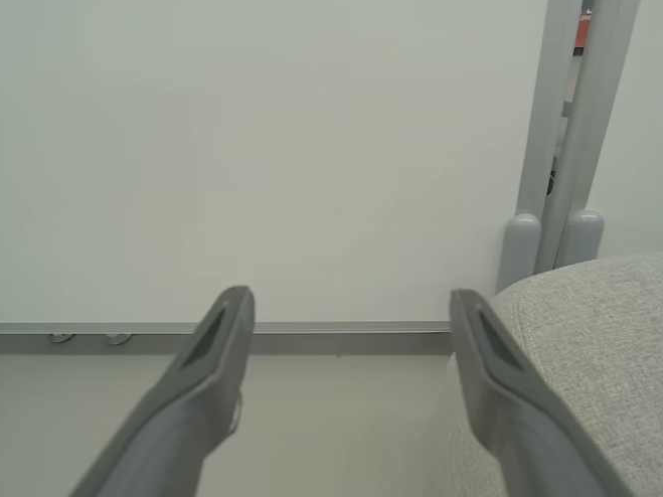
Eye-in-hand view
[request] depth of the spot at (566, 43)
In meters, please. Leave out the unit.
[reply] 0.470
[request] Tell me the depth offset from the spot at (511, 469) to the spot at (313, 202). In meters, please. Leave out the unit.
[reply] 0.493
[request] What's the range from the camera to the spot at (8, 390)? In meters, please. Leave out the unit.
[reply] 0.692
[request] Which is closer: the spot at (61, 44), the spot at (639, 445)?
[reply] spot at (639, 445)
